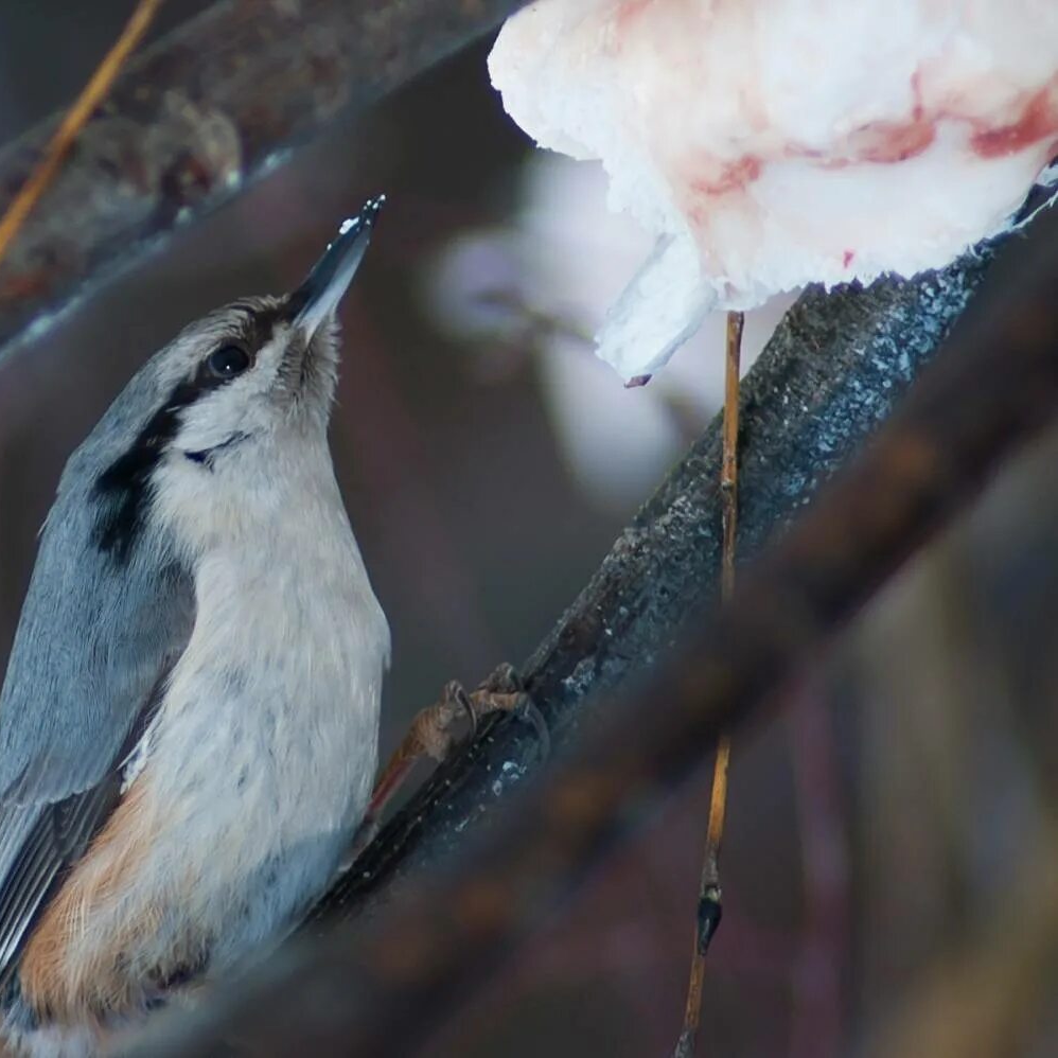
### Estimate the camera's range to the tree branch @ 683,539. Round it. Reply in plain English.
13 inches or so.

